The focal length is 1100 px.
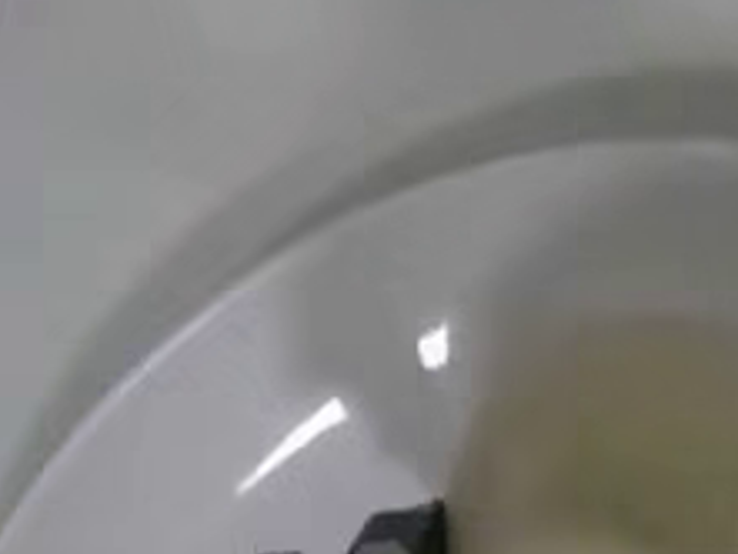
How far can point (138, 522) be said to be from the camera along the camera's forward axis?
0.801ft

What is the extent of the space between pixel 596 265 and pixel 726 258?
0.091ft

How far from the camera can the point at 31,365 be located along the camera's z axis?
26.9 centimetres

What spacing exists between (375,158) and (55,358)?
8.6 centimetres

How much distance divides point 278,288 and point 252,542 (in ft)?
0.186

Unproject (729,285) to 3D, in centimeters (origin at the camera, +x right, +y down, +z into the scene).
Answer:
(7.7, 0.2, 22.4)

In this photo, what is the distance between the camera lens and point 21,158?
0.273m

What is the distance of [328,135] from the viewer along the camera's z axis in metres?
0.258

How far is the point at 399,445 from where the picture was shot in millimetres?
242

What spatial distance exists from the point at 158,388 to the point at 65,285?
0.045 metres

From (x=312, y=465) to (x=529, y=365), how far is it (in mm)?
52

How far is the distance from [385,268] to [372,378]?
0.024 meters

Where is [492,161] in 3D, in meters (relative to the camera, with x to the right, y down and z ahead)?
(0.029, -0.026, 0.250)

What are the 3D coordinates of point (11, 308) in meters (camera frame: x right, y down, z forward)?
(-0.079, 0.007, 0.271)

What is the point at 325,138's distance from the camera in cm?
25.8

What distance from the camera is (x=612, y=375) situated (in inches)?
8.85

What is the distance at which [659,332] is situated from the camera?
0.227 metres

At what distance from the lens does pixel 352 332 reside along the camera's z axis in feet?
0.778
